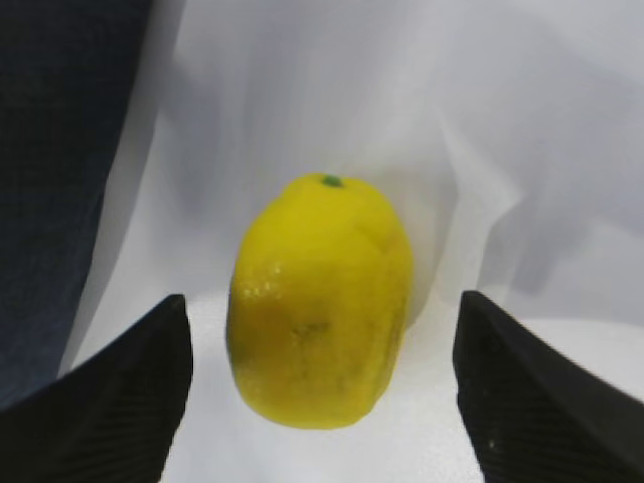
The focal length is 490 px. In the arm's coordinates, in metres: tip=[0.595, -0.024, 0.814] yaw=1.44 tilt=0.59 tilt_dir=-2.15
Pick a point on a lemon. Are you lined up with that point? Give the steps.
Lemon: pixel (321, 301)
Where the gripper would land: (319, 326)
Offset right in the picture ≈ 0.007 m
Offset up in the picture ≈ 0.011 m
Picture right, in the arm's axes = (cos(yaw), sin(yaw)) = (cos(1.44), sin(1.44)) = (0.130, 0.991)
Picture up, in the arm's axes = (-sin(yaw), cos(yaw)) = (-0.991, 0.130)
Move = offset right · picture right + offset up · picture up = 0.007 · (0.130, 0.991) + 0.011 · (-0.991, 0.130) = (-0.010, 0.008) m
Goal = tip + move = (0.595, -0.024) + (-0.010, 0.008) = (0.585, -0.016) m
Length of the move = √((-0.010)² + 0.008²) = 0.013 m
Lined up (within 0.02 m)? 0.013 < 0.02, so yes
